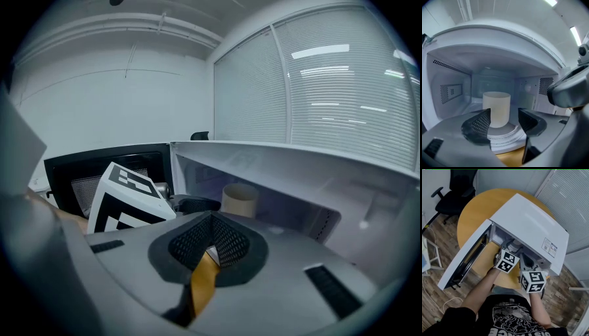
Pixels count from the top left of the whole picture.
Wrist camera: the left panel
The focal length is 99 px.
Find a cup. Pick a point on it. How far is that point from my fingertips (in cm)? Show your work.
Where the fingertips would meet: at (204, 212), depth ≈ 10.7 cm
Cup: at (240, 201), depth ≈ 18.5 cm
Ahead = object depth - fingertip depth = 18.5 - 10.7 = 7.8 cm
Right of the fingertips ≈ 6.4 cm
Down from the fingertips ≈ 1.6 cm
Straight-line distance = sqrt(ahead^2 + right^2 + down^2) = sqrt(7.8^2 + 6.4^2 + 1.6^2) = 10.2 cm
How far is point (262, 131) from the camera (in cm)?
90.5
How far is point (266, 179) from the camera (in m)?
0.069
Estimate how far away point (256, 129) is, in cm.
95.9
